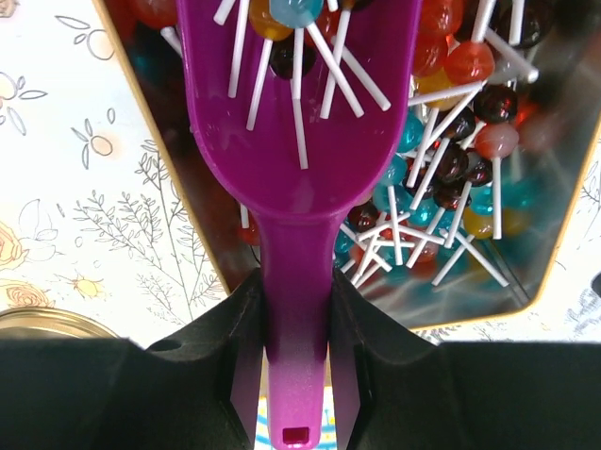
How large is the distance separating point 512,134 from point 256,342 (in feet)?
0.368

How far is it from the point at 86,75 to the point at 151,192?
51 millimetres

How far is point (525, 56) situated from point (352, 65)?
0.197 ft

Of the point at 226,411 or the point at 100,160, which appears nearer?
the point at 226,411

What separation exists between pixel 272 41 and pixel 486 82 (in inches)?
2.84

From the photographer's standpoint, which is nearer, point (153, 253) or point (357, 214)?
point (357, 214)

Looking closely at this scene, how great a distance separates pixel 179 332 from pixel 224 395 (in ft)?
0.098

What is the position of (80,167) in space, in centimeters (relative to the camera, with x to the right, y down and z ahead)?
(-9.2, -2.4, 15.4)

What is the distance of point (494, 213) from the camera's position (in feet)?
0.469

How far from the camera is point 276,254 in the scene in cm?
11.0

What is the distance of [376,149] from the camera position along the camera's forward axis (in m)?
0.106

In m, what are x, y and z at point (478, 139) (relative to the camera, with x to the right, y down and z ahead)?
(0.065, -0.031, 0.134)

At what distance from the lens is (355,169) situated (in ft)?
0.358

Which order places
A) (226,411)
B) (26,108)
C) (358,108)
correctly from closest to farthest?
(226,411)
(358,108)
(26,108)

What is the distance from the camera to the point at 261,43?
11.3cm

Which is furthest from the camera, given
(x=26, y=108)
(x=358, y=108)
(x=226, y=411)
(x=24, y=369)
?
(x=26, y=108)

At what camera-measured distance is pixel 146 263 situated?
0.621 ft

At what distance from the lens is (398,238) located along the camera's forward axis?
159mm

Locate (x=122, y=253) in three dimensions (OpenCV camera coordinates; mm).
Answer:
(-89, 14, 184)

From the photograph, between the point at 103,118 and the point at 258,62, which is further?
the point at 103,118

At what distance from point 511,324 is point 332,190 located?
189 mm

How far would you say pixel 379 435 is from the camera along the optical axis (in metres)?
0.060

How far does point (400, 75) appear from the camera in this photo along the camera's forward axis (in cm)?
9.9
